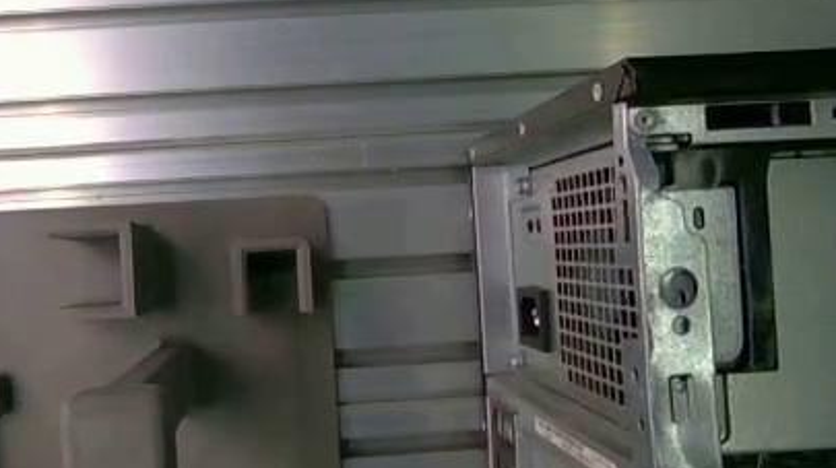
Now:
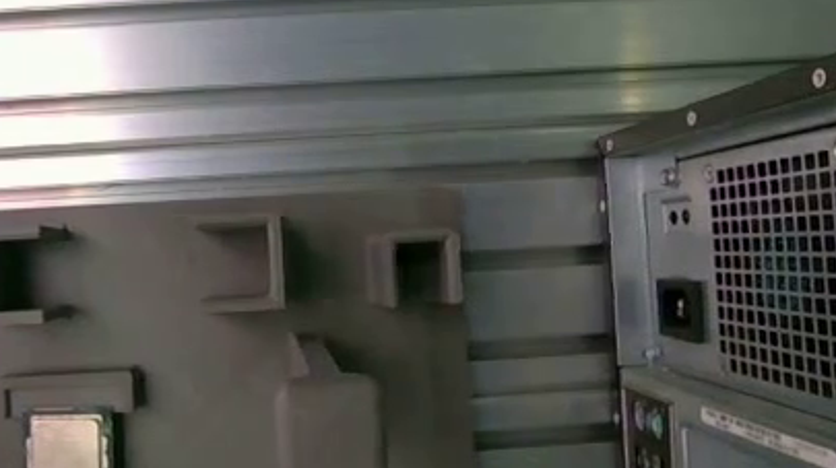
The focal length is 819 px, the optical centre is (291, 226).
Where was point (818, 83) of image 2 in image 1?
[596, 97]
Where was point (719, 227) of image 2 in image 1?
[558, 237]
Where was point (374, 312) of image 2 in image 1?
[237, 320]
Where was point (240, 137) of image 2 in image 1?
[111, 145]
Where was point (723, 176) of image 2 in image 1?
[560, 186]
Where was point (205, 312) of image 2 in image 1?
[72, 319]
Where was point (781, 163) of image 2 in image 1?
[596, 175]
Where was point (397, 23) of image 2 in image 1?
[268, 32]
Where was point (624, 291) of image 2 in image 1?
[491, 299]
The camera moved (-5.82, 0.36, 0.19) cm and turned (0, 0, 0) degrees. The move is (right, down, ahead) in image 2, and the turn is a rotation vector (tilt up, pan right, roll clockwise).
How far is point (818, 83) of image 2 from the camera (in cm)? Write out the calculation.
In image 1: (596, 97)
Lens distortion: small
Without the rotation = (596, 97) rotated by (0, 0, 0) degrees = (596, 97)
Disparity in x = 596 - 818 = -222 px
Pixels from centre = 596 - 291 = 305 px
Depth = (focal length * move right - pixels from centre * move ahead) / disparity = (819 * (-5.82) - 305 * 0.19) / (-222) = (-4766.58 - 57.95) / (-222) = -4824.53 / (-222) = 21.7 cm
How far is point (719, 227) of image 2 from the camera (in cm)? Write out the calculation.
In image 1: (558, 237)
Lens distortion: small
Without the rotation = (558, 237) rotated by (0, 0, 0) degrees = (558, 237)
Disparity in x = 558 - 719 = -161 px
Pixels from centre = 558 - 291 = 267 px
Depth = (focal length * move right - pixels from centre * move ahead) / disparity = (819 * (-5.82) - 267 * 0.19) / (-161) = (-4766.58 - 50.73) / (-161) = -4817.31 / (-161) = 29.9 cm
